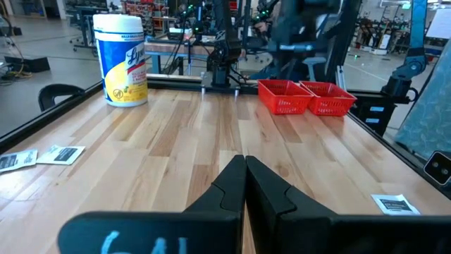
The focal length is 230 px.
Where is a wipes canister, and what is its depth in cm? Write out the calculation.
Pixel: (118, 28)
Endpoints: (117, 14), (125, 106)
Size in the image = √((125 - 117)² + (106 - 14)²) = 92 px
True size ≈ 20.9 cm
Distance from the camera = focal length × true size / size in the image = 230 × 20.9 / 92 = 52.2 cm
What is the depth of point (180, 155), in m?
0.414
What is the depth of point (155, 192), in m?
0.327
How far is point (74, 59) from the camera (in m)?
4.086
